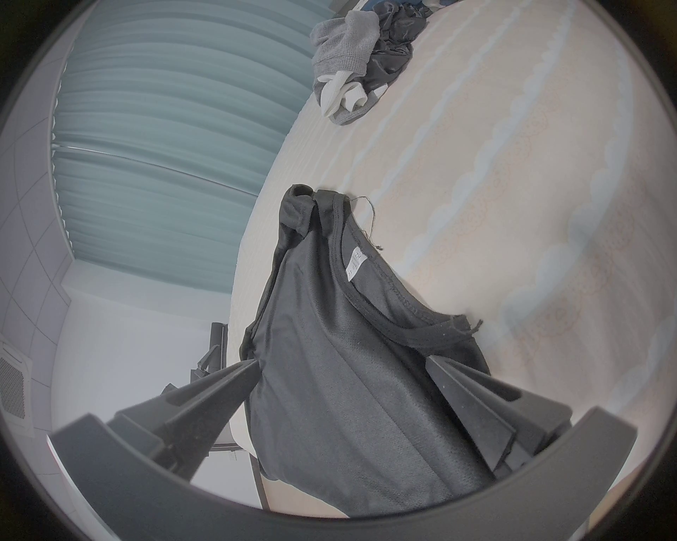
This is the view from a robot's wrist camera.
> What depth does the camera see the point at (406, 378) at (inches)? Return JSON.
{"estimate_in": 4}
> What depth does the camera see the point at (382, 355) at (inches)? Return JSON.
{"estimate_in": 5}
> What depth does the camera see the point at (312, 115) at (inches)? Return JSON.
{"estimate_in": 21}
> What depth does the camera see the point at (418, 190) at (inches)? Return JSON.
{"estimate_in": 5}
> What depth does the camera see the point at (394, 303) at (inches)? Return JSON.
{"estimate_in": 5}
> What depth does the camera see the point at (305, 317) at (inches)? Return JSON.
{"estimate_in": 9}
